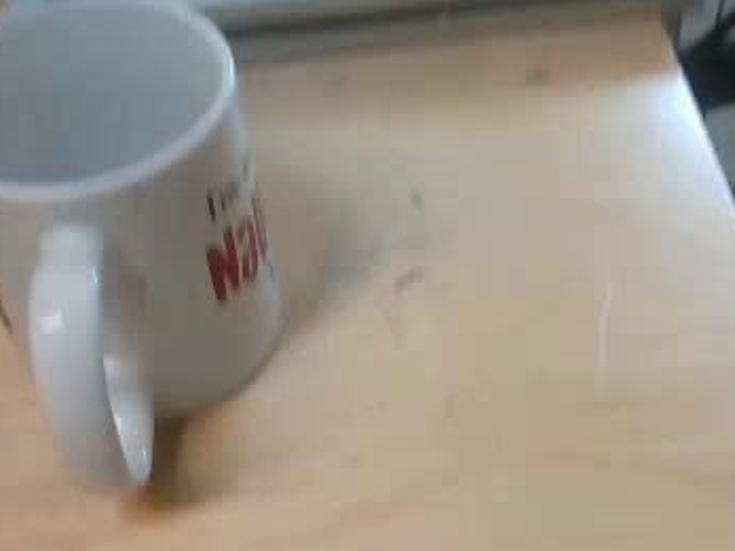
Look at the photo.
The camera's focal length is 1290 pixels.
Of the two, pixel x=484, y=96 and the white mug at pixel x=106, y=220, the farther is pixel x=484, y=96.
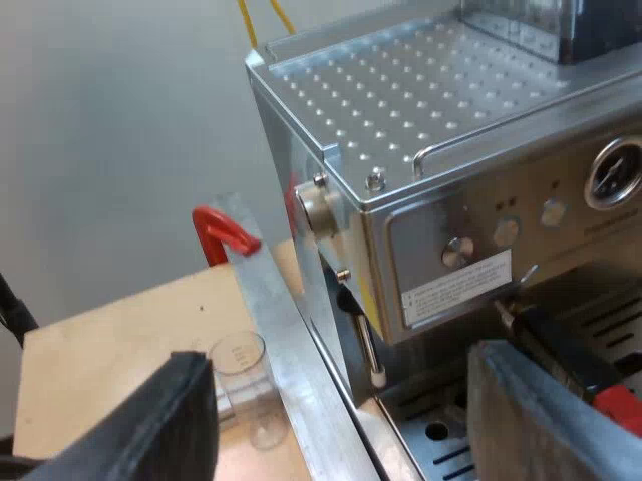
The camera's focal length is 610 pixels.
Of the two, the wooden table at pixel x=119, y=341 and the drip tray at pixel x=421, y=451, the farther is the wooden table.
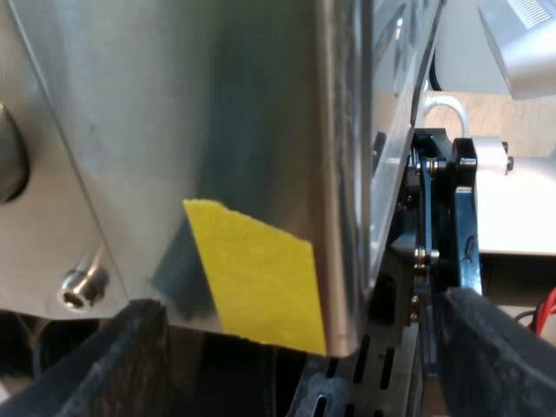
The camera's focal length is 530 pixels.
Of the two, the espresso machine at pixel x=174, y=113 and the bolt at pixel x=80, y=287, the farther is the bolt.
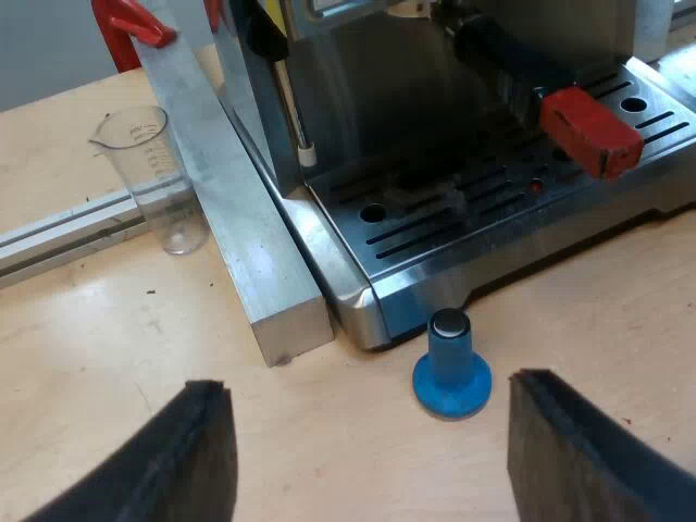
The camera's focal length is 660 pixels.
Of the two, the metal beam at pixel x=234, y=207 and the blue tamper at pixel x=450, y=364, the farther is the metal beam.
